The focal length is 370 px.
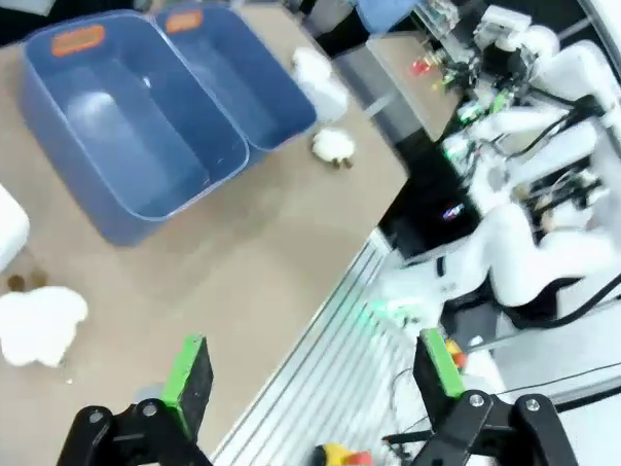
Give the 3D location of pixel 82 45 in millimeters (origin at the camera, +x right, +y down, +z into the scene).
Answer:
(-298, -246, 380)

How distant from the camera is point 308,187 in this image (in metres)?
0.674

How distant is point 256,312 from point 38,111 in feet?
1.223

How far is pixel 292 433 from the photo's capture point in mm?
619

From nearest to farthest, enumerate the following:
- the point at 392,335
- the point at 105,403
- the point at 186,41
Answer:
the point at 105,403
the point at 186,41
the point at 392,335

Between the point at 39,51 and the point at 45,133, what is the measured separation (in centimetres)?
10.6

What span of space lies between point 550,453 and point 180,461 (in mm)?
103

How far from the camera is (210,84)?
58.1 cm

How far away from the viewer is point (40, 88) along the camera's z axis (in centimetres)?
28.6

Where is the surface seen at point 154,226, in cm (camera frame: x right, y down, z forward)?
(-15.4, -0.7, 34.8)

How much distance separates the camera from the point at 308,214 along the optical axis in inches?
25.41

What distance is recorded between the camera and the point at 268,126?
25.50 inches

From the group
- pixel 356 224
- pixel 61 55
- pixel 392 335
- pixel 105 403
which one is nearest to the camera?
pixel 105 403

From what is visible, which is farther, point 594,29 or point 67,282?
point 594,29

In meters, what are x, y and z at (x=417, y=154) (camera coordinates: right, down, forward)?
(0.581, -0.426, 1.937)

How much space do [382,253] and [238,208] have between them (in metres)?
0.594

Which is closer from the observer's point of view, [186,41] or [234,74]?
[186,41]

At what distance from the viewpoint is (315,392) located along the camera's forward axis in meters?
0.693

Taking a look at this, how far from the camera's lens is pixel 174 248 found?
44.2cm

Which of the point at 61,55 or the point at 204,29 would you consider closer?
the point at 61,55

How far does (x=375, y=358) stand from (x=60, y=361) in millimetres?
710

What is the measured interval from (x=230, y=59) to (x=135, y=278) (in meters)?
0.440

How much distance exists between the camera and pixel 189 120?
0.481 metres
